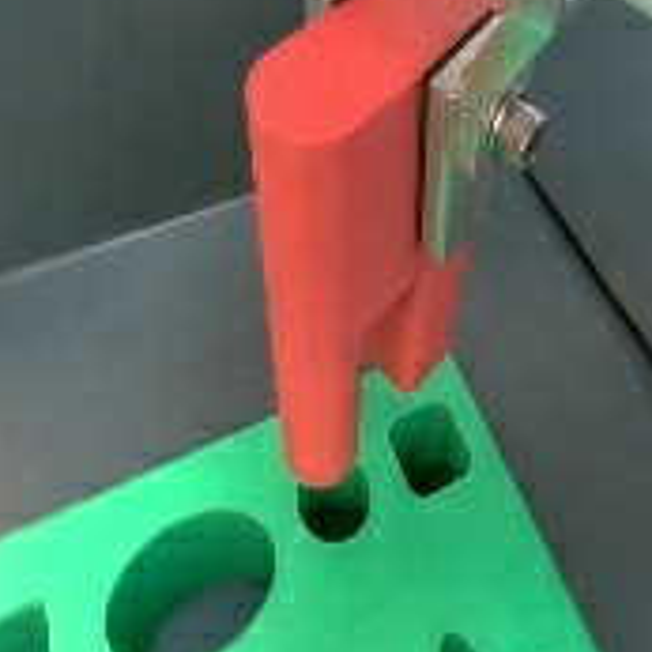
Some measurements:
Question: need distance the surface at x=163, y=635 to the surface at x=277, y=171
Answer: Approximately 18.2 centimeters.

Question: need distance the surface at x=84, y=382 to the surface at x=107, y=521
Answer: Approximately 10.3 centimeters.

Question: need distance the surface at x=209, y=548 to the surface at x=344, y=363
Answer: Approximately 11.7 centimeters.

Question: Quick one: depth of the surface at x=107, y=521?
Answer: Somewhere near 21.3 centimeters.

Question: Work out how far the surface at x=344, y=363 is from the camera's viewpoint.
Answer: Roughly 14.0 centimeters from the viewpoint.

